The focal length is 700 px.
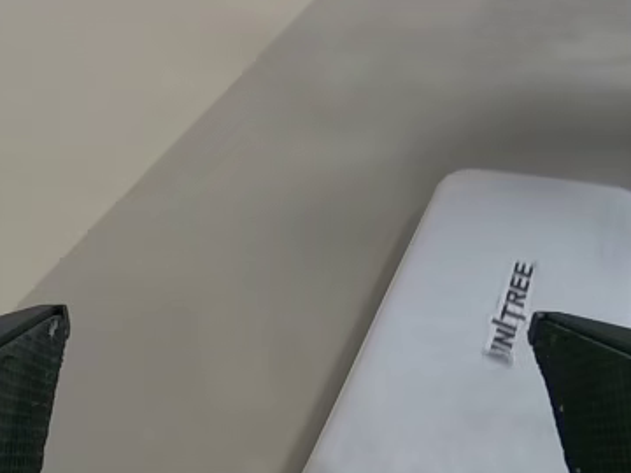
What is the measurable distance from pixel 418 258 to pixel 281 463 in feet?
0.313

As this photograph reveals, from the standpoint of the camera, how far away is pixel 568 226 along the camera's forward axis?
11.14 inches

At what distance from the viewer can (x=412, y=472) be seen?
180mm

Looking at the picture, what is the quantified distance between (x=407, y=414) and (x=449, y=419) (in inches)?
0.46

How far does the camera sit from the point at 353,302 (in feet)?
0.920

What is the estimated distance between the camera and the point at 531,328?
0.353 ft

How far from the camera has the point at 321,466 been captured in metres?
0.183

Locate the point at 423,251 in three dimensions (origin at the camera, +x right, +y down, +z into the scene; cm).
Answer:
(4.1, 0.6, 27.0)

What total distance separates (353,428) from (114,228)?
0.203 meters

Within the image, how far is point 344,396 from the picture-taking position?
0.679ft

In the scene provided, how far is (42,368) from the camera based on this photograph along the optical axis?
89 mm

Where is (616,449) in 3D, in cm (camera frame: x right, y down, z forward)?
(3.5, 2.5, 8.2)

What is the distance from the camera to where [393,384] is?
0.209 m

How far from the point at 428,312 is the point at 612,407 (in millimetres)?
157

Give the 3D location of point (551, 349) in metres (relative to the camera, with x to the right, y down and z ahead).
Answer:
(0.034, 0.016, 0.101)

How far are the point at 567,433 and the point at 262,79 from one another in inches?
16.61

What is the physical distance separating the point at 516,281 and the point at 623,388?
0.584 ft

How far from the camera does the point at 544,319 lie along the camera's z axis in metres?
0.104
